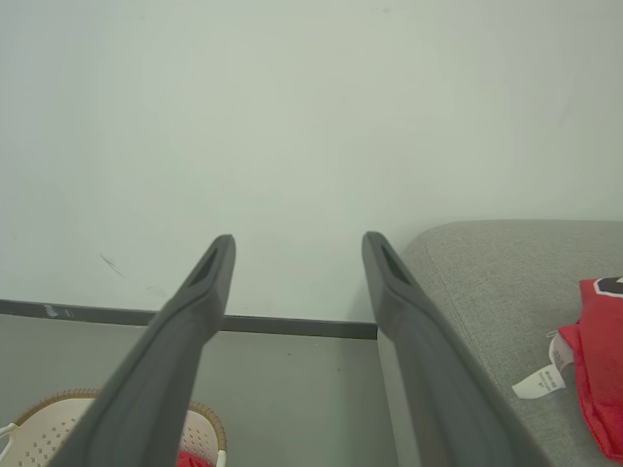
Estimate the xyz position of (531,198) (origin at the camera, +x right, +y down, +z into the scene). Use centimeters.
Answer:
(33.6, -5.5, 51.4)

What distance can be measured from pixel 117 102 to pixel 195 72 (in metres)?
0.135

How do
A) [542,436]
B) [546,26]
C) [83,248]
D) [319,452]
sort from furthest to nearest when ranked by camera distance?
1. [83,248]
2. [319,452]
3. [546,26]
4. [542,436]

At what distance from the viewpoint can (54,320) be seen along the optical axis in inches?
27.97

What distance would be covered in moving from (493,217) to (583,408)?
36.2 cm

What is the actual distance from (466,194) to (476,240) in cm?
12.6

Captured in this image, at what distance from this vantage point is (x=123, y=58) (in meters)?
0.426

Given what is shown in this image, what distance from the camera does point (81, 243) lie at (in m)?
0.605

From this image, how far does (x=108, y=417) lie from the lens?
52 mm

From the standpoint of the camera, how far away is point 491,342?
0.292 m

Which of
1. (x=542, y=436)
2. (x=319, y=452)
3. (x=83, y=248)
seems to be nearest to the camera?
(x=542, y=436)

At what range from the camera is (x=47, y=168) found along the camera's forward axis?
1.703 feet

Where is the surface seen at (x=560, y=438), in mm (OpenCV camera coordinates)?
(165, 136, 220)

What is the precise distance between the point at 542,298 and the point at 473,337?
7.6cm

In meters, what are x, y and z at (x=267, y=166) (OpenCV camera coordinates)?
(-0.068, -0.108, 0.506)

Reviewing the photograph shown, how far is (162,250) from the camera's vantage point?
606mm

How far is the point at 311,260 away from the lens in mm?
603

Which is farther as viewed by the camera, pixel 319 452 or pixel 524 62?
pixel 319 452

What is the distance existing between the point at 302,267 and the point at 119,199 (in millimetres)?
357

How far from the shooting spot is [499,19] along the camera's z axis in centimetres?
39.5

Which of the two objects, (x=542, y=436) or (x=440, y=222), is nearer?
(x=542, y=436)

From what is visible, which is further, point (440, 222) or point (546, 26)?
point (440, 222)

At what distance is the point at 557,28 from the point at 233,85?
1.348 ft
